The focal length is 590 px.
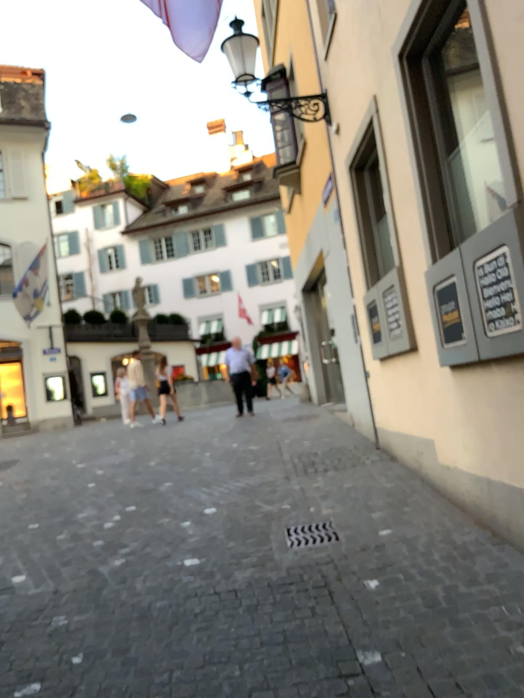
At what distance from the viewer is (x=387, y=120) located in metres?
4.70

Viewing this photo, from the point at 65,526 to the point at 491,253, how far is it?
386cm

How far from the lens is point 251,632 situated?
115 inches

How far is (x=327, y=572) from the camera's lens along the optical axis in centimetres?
358

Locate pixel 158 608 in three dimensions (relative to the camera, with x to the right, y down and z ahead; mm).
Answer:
(-565, 1471, 3256)

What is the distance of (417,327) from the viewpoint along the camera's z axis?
15.5ft

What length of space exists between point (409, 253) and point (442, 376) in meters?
1.02

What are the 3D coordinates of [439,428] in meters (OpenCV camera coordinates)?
(1.39, 0.67, 4.59)

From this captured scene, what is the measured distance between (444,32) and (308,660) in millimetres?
3922

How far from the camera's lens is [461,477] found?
4.22m

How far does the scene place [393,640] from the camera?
2732mm

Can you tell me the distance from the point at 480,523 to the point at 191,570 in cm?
194

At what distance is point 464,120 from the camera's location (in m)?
4.12

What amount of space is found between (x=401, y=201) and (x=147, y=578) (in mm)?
3300

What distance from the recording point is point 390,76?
446 centimetres

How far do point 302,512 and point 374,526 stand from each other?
73 centimetres

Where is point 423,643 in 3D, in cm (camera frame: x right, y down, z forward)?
(74, 137, 268)

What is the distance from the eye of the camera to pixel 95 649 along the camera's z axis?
9.41ft
